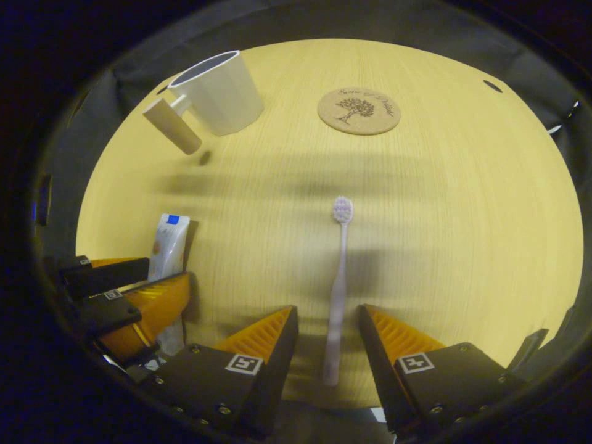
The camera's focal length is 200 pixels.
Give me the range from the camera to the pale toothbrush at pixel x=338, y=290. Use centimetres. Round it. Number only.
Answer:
14
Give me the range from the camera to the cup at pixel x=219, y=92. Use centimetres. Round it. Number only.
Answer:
13
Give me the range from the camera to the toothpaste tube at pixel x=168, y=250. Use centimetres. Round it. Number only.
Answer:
14
